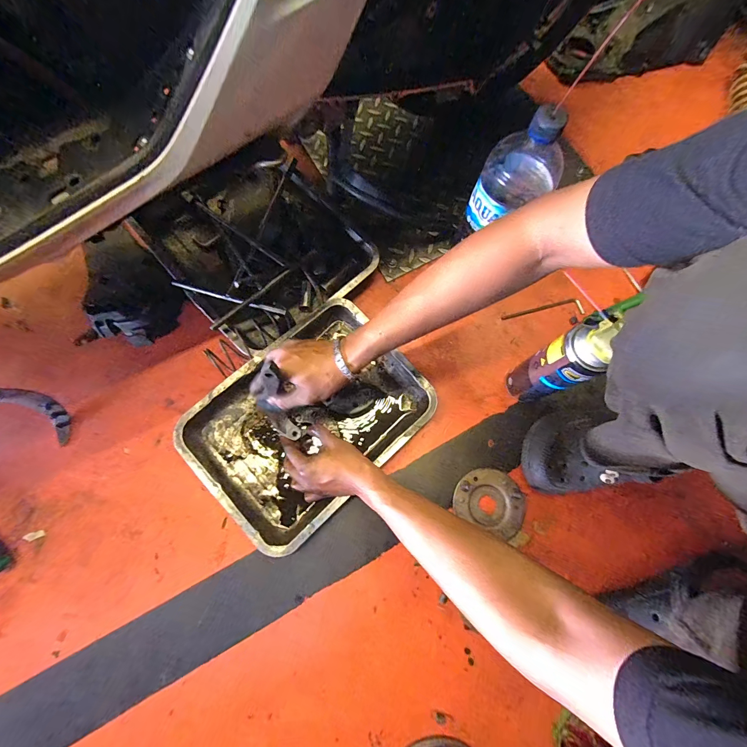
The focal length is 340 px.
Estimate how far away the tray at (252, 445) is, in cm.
54.0
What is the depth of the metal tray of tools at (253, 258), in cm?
60.3
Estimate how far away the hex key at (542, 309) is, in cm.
62.7
